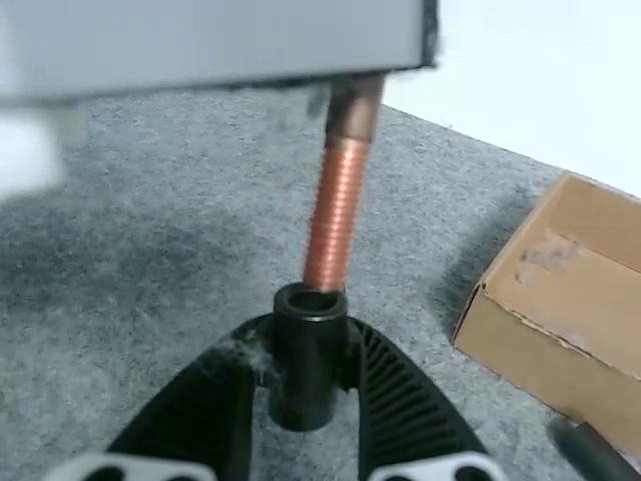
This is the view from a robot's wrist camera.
From where the picture was taken, the black sleeve near (303, 351) is about 11 cm away.
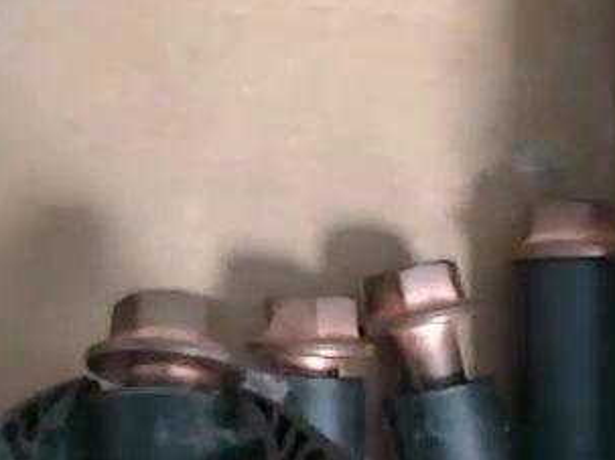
From where the picture was taken, the point at (1, 343) is about 15 cm away.
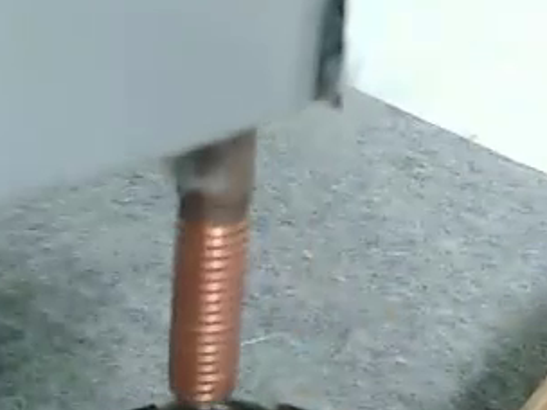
From where the picture was taken, the point at (448, 137) is about 50 cm away.
